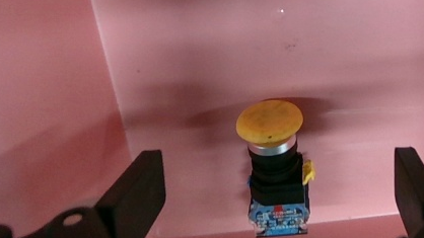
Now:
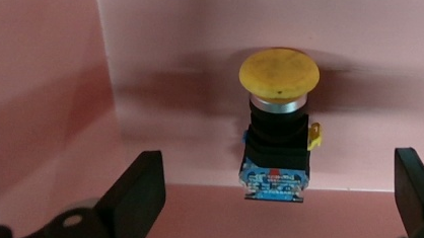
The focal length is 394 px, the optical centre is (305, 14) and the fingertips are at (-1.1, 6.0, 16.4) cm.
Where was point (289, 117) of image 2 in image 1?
[283, 157]
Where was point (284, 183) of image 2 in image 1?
[288, 218]
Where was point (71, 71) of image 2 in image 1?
[89, 124]
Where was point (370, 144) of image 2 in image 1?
[362, 172]
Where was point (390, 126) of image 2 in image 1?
[375, 153]
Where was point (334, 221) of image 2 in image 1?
out of view
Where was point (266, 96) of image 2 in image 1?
[259, 142]
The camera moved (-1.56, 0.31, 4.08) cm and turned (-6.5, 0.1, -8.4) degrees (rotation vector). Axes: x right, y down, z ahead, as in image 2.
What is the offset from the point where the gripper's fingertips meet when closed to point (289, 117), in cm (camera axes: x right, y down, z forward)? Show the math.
Same point in image 1: (283, 157)
Lens distortion: small
With the camera's turn undone = (283, 157) rotated by (6.5, -0.1, 8.4) degrees = (266, 104)
Shift in x = 266 - 289 = -23 px
Pixels from centre = 266 - 305 = -39 px
Depth = (focal length * move right - pixels from centre * move ahead) / shift = (394 * (-1.56) - (-39) * 4.08) / (-23) = (-614.64 - (-159.12)) / (-23) = -455.52 / (-23) = 19.8 cm
Right of the camera = (x - centre x) * depth / focal length = (289 - 305) * 19.8 / 394 = -0.8 cm
Down from the camera = (y - centre y) * depth / focal length = (117 - 14) * 19.8 / 394 = 5.2 cm
Offset = (right, down, depth) - fingertips = (-0.8, 5.2, 19.8) - (-1.1, 6.0, 16.4) = (0.3, -0.8, 3.4) cm
Would the fingertips close on that exact spot? no
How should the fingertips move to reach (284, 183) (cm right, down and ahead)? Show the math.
Same point in image 1: (288, 218)
Lens distortion: small
With the camera's turn undone = (288, 218) rotated by (6.5, -0.1, 8.4) degrees = (263, 160)
Shift in y = 160 - 183 = -23 px
Pixels from centre = 160 - 14 = 146 px
Depth = (focal length * move down - pixels from centre * move ahead) / shift = (394 * 0.31 - 146 * 4.08) / (-23) = (122.14 - 595.68) / (-23) = -473.54 / (-23) = 20.6 cm
Right of the camera = (x - centre x) * depth / focal length = (284 - 305) * 20.6 / 394 = -1.1 cm
Down from the camera = (y - centre y) * depth / focal length = (183 - 14) * 20.6 / 394 = 8.8 cm
Offset = (right, down, depth) - fingertips = (-1.1, 8.8, 20.6) - (-1.1, 6.0, 16.4) = (0.0, 2.8, 4.2) cm
Would the fingertips close on that exact spot? no
